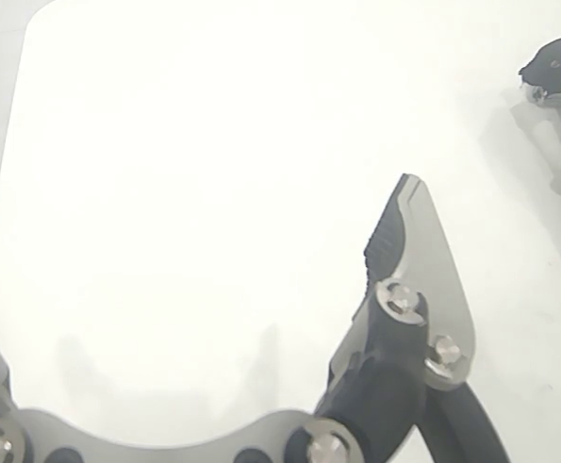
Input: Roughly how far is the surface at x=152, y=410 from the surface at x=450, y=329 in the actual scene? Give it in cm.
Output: Best guess: 22.6cm.
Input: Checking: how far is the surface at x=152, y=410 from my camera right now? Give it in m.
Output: Roughly 0.277m.
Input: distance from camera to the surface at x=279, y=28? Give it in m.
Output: Depth: 0.419m.
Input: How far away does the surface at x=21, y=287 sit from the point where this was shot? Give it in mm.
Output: Estimated at 305mm.
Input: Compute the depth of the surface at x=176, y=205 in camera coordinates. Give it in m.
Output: It's about 0.339m away.
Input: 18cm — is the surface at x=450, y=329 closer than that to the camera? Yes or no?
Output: Yes.
